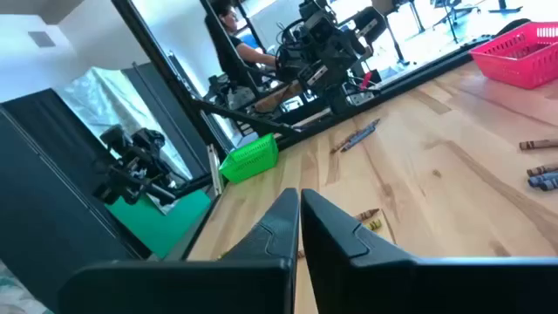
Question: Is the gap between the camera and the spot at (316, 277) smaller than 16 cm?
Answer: yep

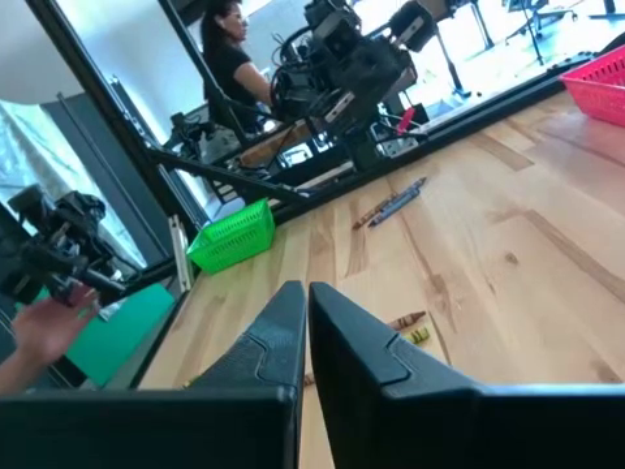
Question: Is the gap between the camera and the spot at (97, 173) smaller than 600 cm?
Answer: yep

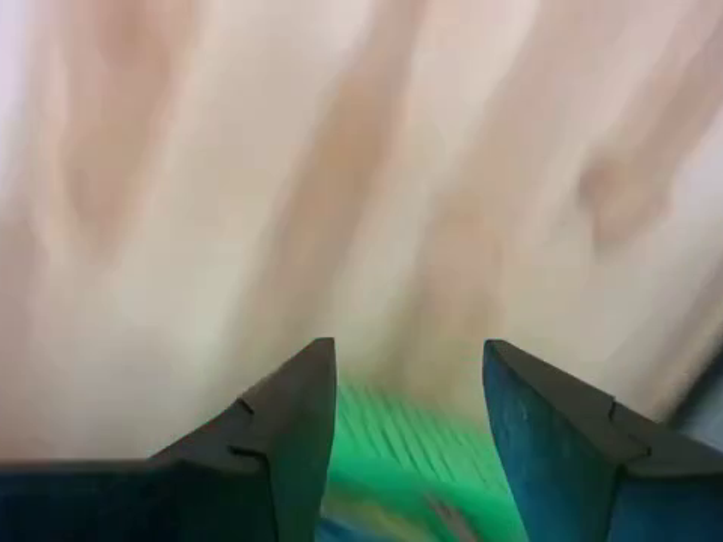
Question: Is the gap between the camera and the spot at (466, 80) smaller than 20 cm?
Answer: yep

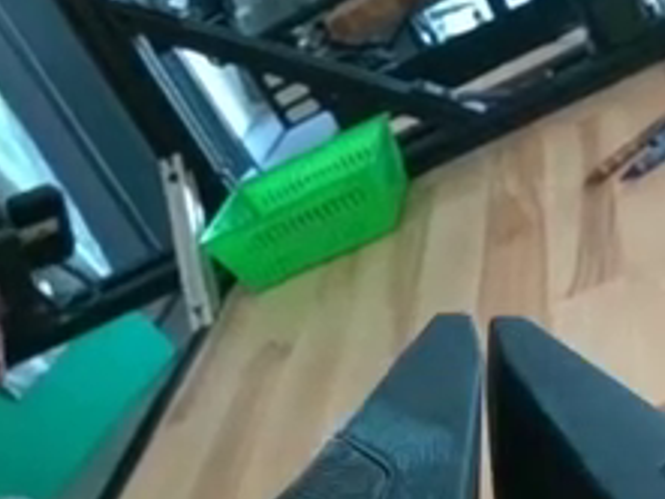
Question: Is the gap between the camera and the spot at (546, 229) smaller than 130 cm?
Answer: yep

